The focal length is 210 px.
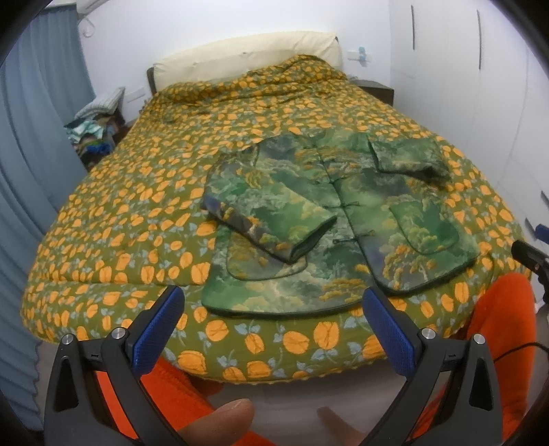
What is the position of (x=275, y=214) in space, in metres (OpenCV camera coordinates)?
(0.003, -0.027, 0.417)

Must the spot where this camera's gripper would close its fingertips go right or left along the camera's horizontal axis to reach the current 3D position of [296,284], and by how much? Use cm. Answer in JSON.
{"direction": "right", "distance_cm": 3.7}

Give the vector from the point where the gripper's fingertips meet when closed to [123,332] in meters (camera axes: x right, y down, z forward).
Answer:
(-0.064, 0.010, -0.063)

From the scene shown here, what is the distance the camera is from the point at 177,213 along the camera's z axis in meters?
0.533

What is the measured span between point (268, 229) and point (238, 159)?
32.3 centimetres

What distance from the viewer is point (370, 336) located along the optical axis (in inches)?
10.49

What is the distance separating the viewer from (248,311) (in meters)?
0.306

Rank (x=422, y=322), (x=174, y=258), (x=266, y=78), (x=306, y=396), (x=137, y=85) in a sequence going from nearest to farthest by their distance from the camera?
(x=422, y=322) < (x=174, y=258) < (x=306, y=396) < (x=266, y=78) < (x=137, y=85)

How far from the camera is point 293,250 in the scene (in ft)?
1.178

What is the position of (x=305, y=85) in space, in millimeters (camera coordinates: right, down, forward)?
(242, -1073, 1329)

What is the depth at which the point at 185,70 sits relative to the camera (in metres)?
1.417

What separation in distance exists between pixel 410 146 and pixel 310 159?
1.085ft

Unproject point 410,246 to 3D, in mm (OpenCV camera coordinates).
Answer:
(256, 33, 339)

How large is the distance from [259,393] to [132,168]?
1.077m

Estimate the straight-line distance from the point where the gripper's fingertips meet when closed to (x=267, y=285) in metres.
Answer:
0.213

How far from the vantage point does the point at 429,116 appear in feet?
4.549

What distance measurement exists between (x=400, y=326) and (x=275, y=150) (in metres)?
0.635

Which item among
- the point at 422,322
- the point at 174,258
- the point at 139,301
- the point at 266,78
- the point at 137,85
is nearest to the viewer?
the point at 422,322

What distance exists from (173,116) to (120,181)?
0.828 m

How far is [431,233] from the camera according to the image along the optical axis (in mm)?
349

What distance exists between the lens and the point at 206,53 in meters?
1.352

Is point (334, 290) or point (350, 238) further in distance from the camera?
point (350, 238)

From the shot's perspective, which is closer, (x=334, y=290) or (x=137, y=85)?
(x=334, y=290)

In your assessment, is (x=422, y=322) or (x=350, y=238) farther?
(x=350, y=238)

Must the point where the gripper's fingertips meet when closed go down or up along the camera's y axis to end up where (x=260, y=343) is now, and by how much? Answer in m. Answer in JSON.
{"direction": "down", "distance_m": 0.137}

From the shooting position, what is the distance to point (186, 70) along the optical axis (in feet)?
4.649

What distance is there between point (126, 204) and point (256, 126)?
0.642m
